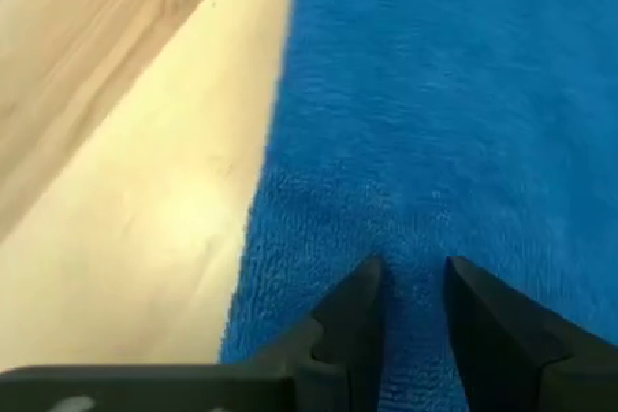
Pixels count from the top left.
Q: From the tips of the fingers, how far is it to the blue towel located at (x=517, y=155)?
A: 0.043 m
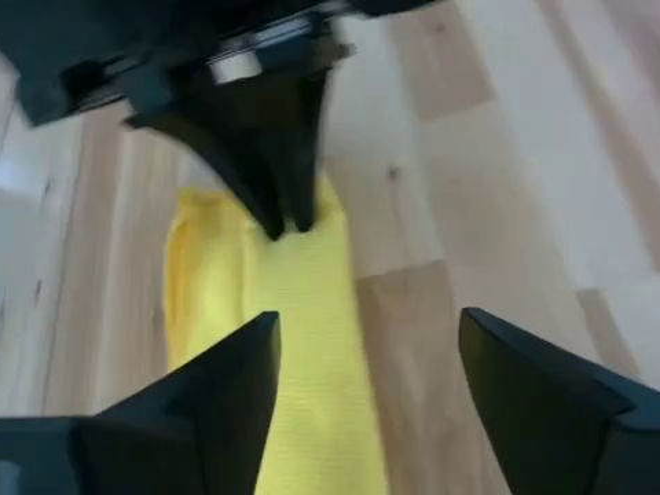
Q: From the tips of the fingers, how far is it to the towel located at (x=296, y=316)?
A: 0.084 m
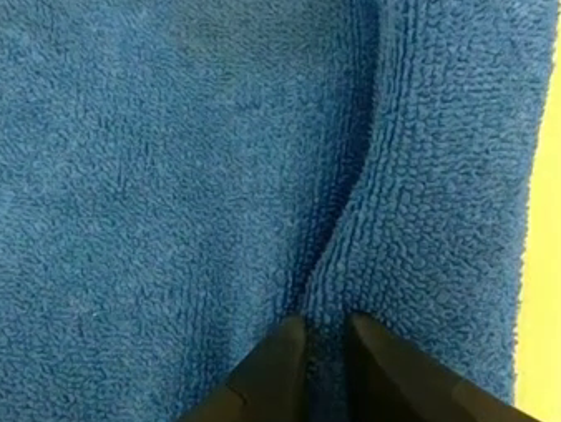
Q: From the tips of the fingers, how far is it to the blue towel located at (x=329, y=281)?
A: 0.014 m
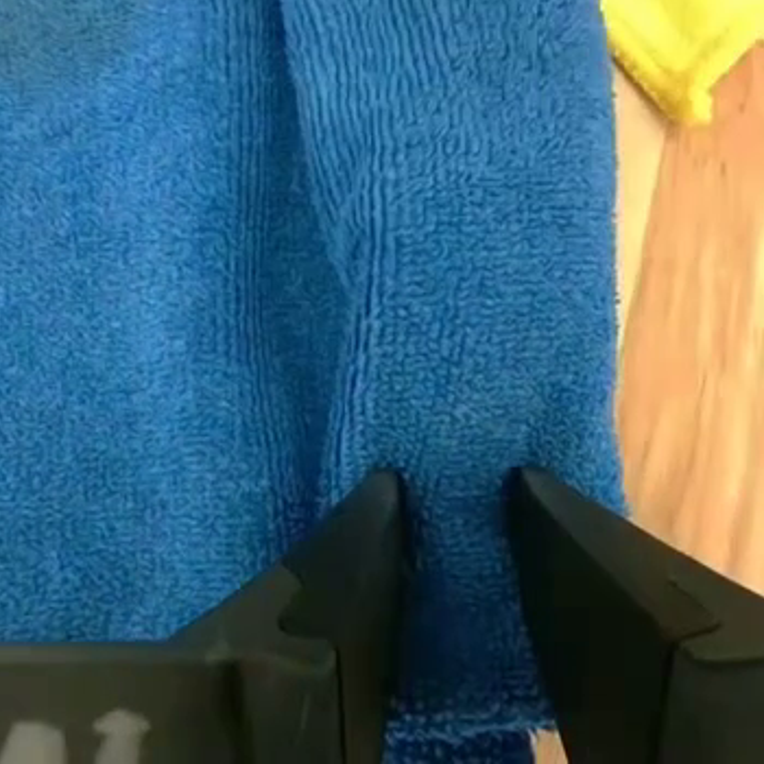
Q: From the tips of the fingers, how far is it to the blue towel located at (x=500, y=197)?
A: 0.048 m
